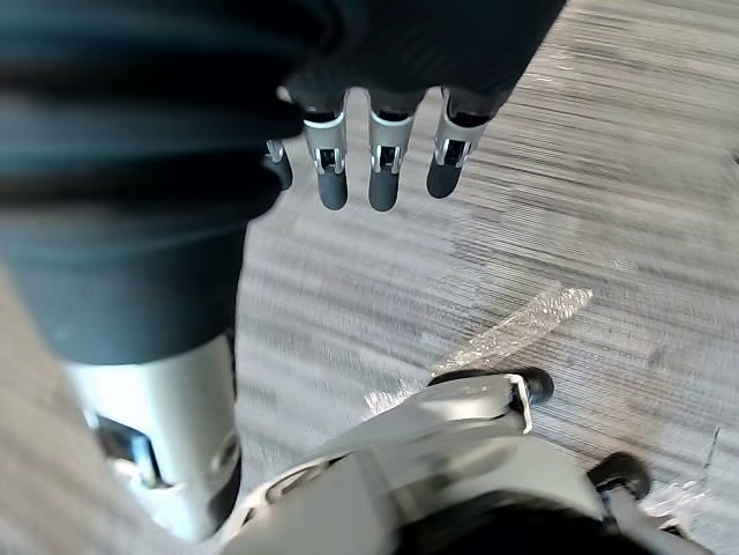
Please identify which of pixel <228, 442> and pixel <395, 337> is nearest the camera.
pixel <228, 442>
Give me the depth of pixel <692, 242>. Give it in inches.
19.1
I'm checking: pixel <423, 286> further than 50 inches from the camera? Write 1 for yes and 0 for no.
0
Looking at this photo, what's the depth of pixel <410, 281>? Give it in inches.
22.9
depth from camera for pixel <604, 368>
Give it in inches.
19.6
Tell me how far into the scene pixel <618, 224> sits, measured from the camera. Give it in inches.
20.1
